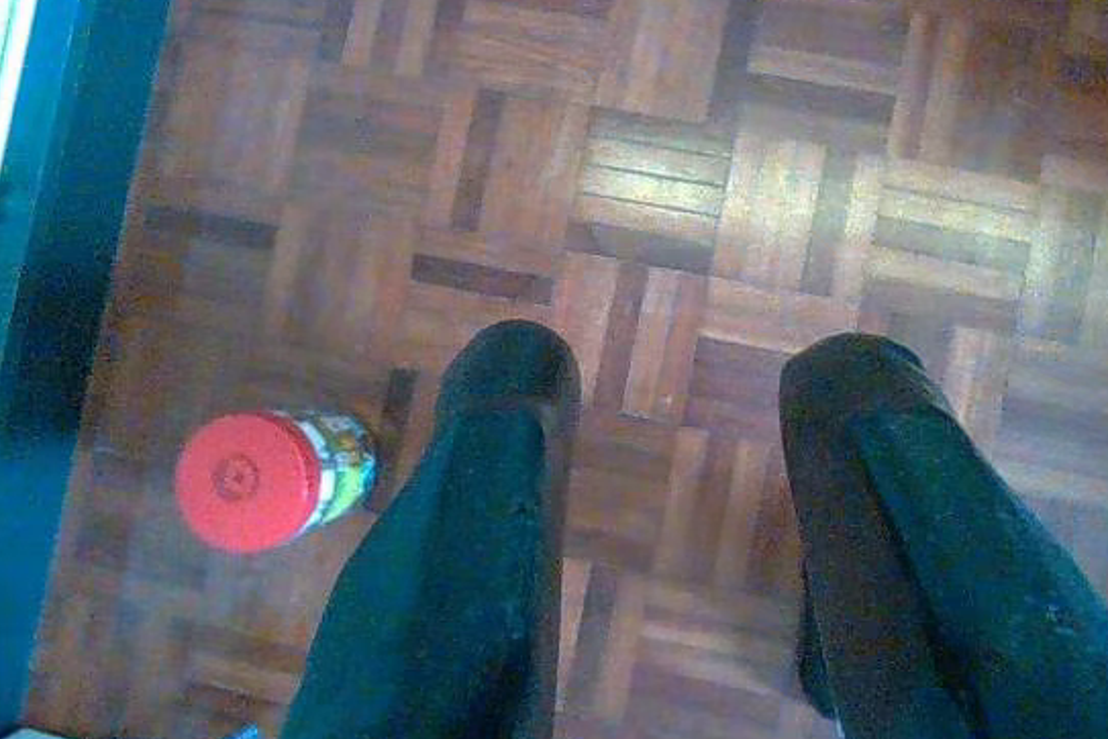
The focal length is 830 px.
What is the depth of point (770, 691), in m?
0.657
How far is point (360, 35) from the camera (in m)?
0.712
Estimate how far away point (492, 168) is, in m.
0.696
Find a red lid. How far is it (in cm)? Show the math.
Pixel: (270, 476)
Endpoints: (176, 483), (317, 483)
Size in pixels = 317 - 176 = 141 px
Real size ≈ 9.3 cm
Depth = focal length · real size / size in pixels = 830 · 9.3 / 141 = 54.7 cm
